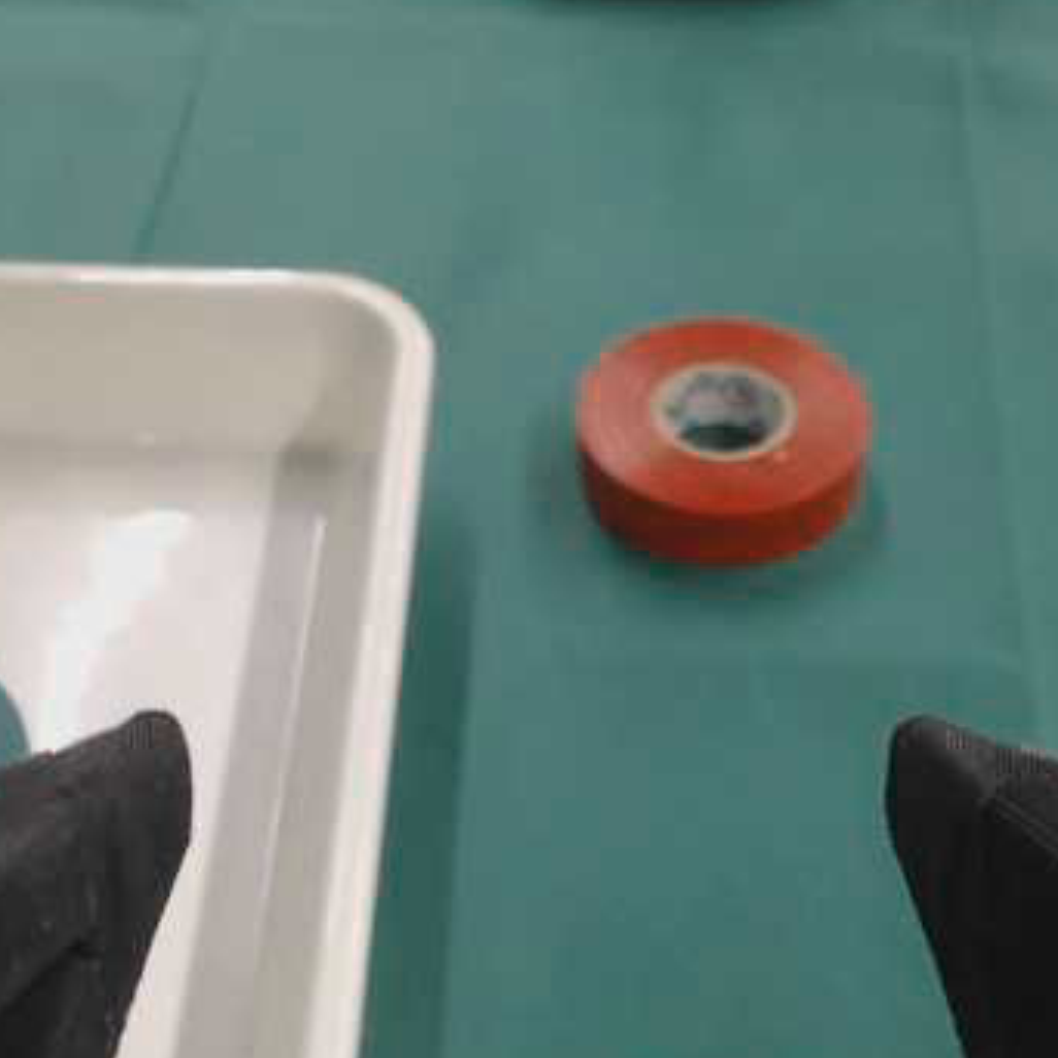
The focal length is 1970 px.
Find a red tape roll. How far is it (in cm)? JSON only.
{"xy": [725, 434], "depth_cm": 52.2}
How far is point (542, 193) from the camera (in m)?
0.594
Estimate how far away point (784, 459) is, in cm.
49.3
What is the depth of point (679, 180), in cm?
59.9
